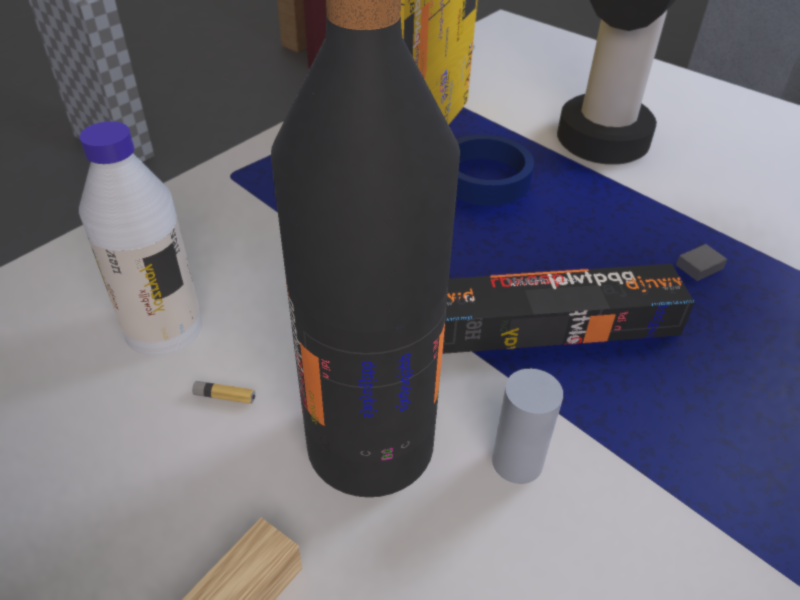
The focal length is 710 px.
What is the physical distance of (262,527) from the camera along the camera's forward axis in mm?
411

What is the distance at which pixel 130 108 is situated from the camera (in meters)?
2.00

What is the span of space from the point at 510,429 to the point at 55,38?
198.7 cm

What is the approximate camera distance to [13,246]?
1.83m

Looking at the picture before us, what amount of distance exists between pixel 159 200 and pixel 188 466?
0.587ft

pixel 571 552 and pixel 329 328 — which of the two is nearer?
pixel 329 328

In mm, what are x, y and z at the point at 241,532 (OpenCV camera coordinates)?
(-98, 144, 440)

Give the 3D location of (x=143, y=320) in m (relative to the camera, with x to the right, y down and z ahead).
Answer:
(-0.188, 0.015, 0.517)

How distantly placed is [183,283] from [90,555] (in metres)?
0.19

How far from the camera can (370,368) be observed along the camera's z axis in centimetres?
37.1

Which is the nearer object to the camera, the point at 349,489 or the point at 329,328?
the point at 329,328

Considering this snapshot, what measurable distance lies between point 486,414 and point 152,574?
241 mm

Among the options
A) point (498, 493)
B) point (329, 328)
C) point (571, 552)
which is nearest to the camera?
point (329, 328)

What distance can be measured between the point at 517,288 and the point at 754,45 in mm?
1821

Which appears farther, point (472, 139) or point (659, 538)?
point (472, 139)

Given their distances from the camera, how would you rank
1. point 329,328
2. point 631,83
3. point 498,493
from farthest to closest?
point 631,83, point 498,493, point 329,328

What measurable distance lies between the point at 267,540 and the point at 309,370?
0.337 feet

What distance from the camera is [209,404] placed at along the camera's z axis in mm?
511

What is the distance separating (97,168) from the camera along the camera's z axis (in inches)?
17.68

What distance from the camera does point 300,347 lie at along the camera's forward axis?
0.39 m

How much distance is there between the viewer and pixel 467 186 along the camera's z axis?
684 mm

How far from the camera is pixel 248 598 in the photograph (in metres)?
0.38

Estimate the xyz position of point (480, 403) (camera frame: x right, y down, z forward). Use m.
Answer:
(0.059, 0.076, 0.516)
